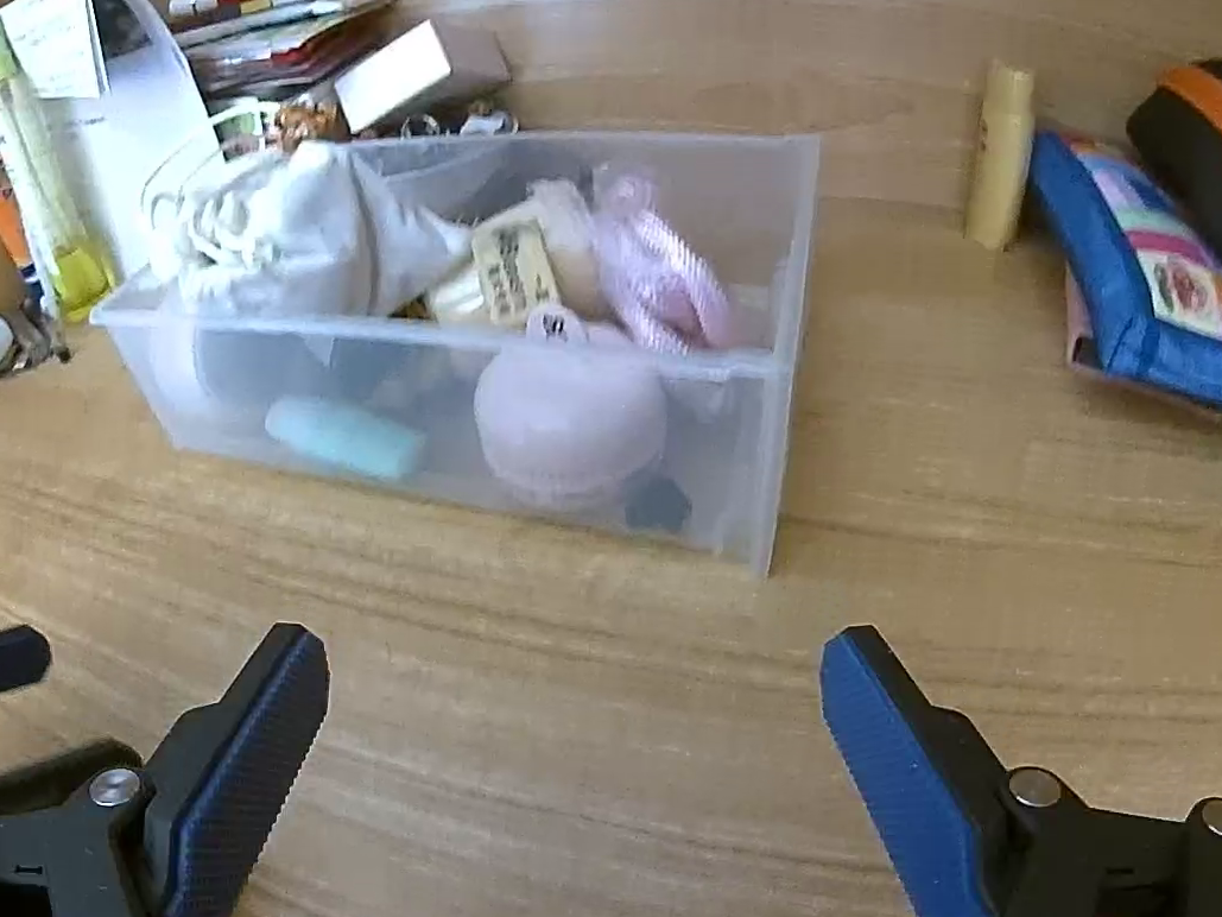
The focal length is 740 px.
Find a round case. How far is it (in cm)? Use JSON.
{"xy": [570, 419], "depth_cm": 19.5}
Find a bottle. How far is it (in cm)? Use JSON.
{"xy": [36, 194], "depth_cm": 34.6}
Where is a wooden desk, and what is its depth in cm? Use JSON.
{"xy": [582, 728], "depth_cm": 18.3}
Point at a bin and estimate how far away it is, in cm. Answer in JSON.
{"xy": [736, 419], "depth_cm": 17.4}
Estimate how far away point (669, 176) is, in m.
0.29
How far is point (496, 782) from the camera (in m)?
0.17
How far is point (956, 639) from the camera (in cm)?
18.5
